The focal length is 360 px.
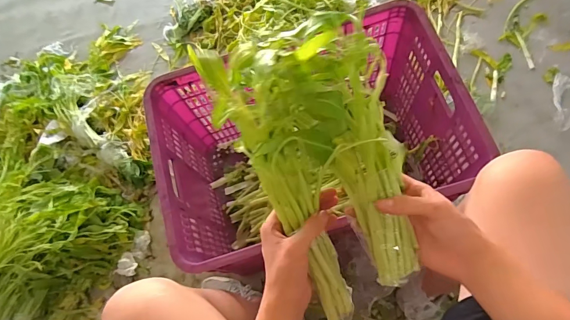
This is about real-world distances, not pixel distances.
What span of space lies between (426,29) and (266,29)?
52.3 cm

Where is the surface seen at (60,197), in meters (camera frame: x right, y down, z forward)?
(-0.622, 0.104, 1.000)

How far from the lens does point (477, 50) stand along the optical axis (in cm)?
110.0

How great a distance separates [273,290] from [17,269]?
2.703ft

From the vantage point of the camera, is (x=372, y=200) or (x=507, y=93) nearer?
(x=372, y=200)

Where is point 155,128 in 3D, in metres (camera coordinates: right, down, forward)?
(-0.262, -0.063, 0.729)

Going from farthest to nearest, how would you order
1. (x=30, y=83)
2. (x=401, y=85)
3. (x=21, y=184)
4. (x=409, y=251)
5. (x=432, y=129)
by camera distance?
(x=30, y=83) > (x=21, y=184) > (x=401, y=85) > (x=432, y=129) > (x=409, y=251)

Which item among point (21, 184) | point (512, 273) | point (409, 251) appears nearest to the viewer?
point (512, 273)

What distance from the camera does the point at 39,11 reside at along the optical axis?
140.3 centimetres

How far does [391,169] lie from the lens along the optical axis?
409mm

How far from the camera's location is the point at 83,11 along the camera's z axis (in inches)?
54.18

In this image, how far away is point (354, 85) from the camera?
419mm

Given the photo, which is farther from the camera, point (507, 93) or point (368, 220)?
point (507, 93)

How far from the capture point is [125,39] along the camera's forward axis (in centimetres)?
129.8

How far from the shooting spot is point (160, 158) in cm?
70.4

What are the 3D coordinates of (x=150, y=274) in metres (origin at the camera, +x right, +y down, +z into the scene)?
(-0.390, 0.334, 1.035)

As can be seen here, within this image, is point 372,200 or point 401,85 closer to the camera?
point 372,200

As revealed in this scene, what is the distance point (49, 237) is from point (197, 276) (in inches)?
15.51

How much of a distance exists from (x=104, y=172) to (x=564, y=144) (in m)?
1.341

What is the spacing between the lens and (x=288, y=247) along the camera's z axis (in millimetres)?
409

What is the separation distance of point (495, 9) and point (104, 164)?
1348 millimetres

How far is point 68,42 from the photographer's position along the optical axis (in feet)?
4.237

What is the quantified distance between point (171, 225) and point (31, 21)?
4.088 ft
